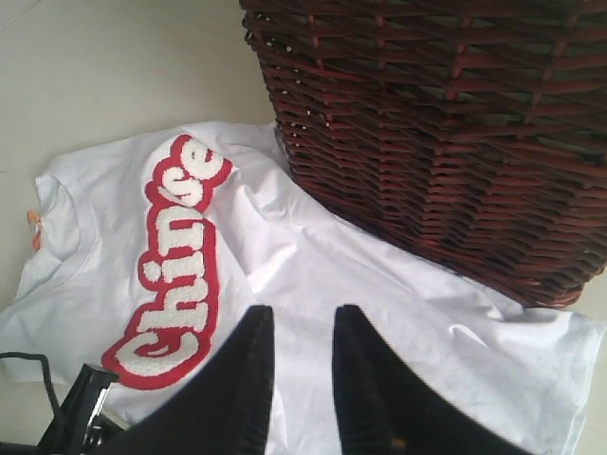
Between the basket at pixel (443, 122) and the white T-shirt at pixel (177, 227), which sits closer to the tool tip? basket
